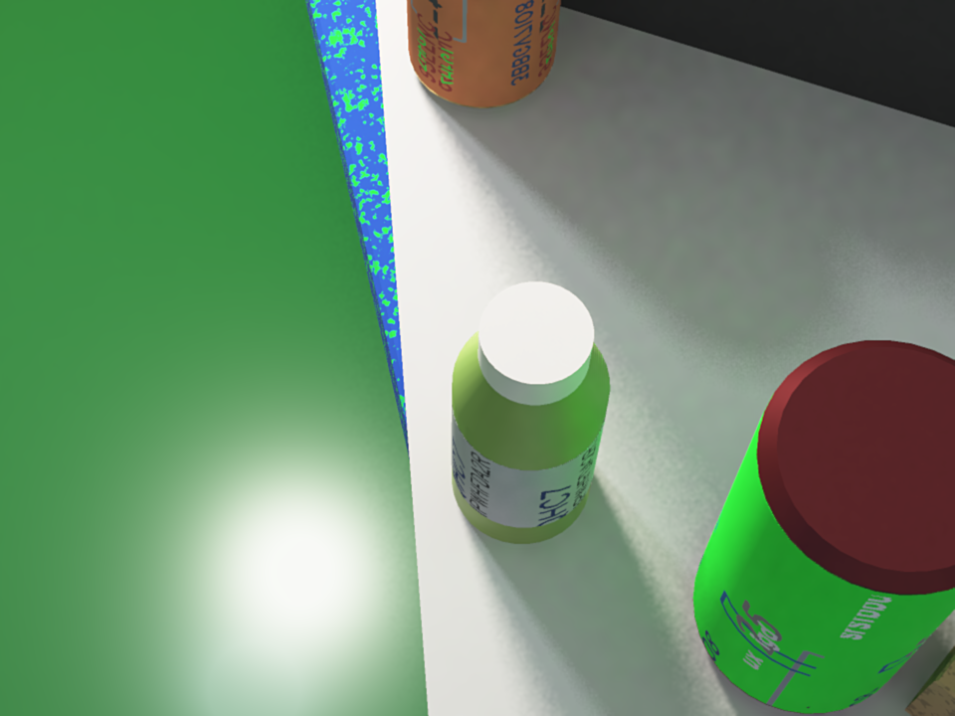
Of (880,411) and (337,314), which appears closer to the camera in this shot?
(880,411)

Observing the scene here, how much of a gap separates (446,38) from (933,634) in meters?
0.25

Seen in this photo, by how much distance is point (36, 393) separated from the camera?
141.2cm

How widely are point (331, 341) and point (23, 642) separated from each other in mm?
366

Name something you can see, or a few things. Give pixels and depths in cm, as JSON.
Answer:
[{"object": "bottle", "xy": [527, 414], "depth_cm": 42.8}]

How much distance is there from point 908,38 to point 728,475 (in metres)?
0.16

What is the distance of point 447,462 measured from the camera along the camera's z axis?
513 mm

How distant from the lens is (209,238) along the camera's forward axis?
4.870 feet

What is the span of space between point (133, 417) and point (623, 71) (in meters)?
0.91

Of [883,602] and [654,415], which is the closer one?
[883,602]

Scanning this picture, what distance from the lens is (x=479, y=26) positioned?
20.74 inches

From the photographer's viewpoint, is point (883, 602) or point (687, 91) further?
point (687, 91)

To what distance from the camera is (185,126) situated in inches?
60.55

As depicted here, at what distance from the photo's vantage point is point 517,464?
1.458ft

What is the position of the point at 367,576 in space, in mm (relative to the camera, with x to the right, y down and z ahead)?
(-92, 182, 1343)

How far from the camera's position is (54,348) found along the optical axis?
1.43 metres

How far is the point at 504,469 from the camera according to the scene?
1.475 ft

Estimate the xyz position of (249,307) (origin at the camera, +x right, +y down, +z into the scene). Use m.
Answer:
(-0.206, -0.045, 1.453)
